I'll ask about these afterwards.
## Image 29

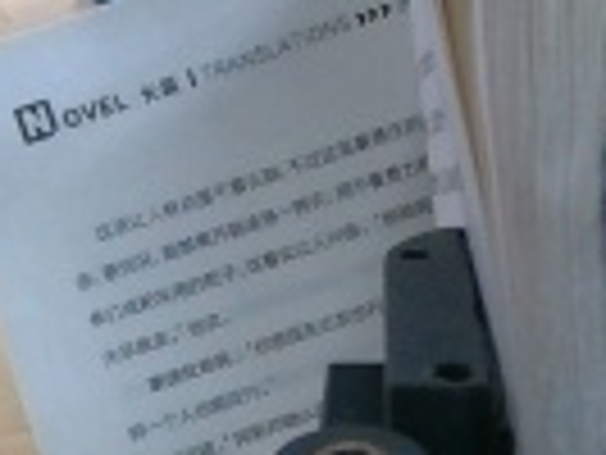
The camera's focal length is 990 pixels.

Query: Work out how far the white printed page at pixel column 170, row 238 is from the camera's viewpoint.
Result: ~16 centimeters
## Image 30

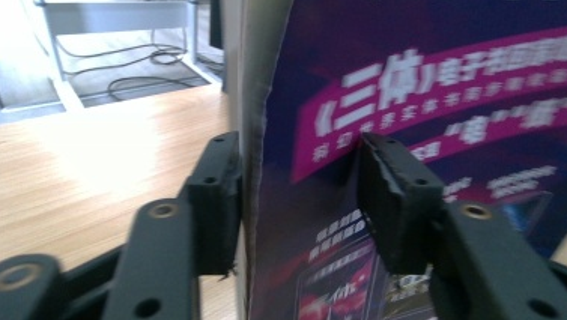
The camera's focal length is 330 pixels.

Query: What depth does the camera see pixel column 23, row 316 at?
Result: ~5 centimeters
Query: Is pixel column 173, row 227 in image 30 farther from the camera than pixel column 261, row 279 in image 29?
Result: no
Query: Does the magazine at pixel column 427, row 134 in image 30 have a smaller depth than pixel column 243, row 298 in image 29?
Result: yes
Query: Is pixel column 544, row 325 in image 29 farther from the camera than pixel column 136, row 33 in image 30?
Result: no
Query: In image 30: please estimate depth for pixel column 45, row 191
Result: ~29 centimeters
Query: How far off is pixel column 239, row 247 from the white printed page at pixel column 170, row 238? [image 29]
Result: ~1 centimeter
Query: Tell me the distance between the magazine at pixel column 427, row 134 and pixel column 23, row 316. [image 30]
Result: ~13 centimeters
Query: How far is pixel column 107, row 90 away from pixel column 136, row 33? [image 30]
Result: ~80 centimeters
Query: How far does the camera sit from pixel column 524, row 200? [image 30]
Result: ~16 centimeters
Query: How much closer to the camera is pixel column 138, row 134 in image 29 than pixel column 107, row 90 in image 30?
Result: 147 centimeters
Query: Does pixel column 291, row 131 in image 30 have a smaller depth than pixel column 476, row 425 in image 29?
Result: no
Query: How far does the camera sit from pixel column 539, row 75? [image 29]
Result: ~7 centimeters
